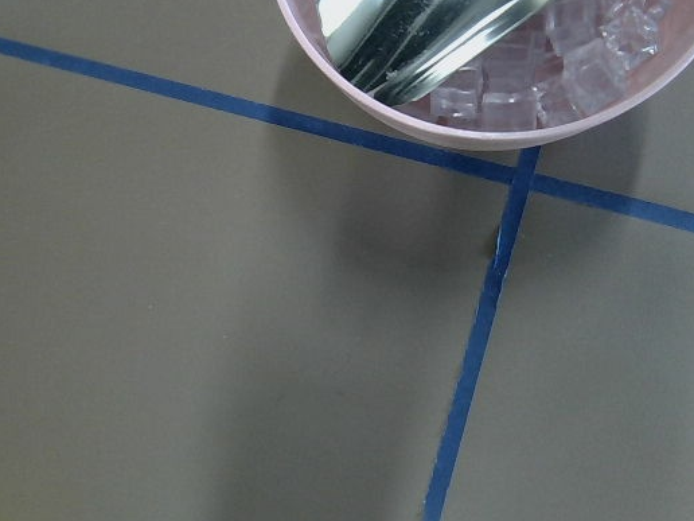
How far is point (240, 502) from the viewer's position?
336 mm

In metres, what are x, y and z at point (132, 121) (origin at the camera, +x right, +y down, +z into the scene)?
(-0.127, -0.082, 0.370)

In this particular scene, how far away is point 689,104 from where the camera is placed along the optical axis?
0.334m

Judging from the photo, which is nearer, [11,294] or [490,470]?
[490,470]

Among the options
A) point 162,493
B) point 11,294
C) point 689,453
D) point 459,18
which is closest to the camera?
point 459,18

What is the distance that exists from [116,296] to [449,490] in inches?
8.36

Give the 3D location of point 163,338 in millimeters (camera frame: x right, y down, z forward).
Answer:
(-103, 44, 352)

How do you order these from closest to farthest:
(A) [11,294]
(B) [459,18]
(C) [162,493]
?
(B) [459,18]
(C) [162,493]
(A) [11,294]

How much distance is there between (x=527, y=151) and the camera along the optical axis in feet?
1.116

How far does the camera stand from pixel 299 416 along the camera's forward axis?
338 millimetres

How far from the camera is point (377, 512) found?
327 mm

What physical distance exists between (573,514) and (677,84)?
23.7cm

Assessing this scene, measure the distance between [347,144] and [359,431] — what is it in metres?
0.158

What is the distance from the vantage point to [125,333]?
1.163 feet

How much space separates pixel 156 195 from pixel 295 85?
103 millimetres

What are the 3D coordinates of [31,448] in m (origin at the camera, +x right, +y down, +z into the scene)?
(-0.175, 0.105, 0.352)

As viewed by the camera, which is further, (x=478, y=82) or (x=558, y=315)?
(x=558, y=315)

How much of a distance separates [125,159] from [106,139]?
0.018 meters

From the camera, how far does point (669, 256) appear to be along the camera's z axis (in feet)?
1.069

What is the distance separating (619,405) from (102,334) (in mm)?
283

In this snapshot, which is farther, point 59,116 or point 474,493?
point 59,116

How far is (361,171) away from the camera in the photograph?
0.350 metres

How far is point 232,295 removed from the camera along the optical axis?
0.350 m
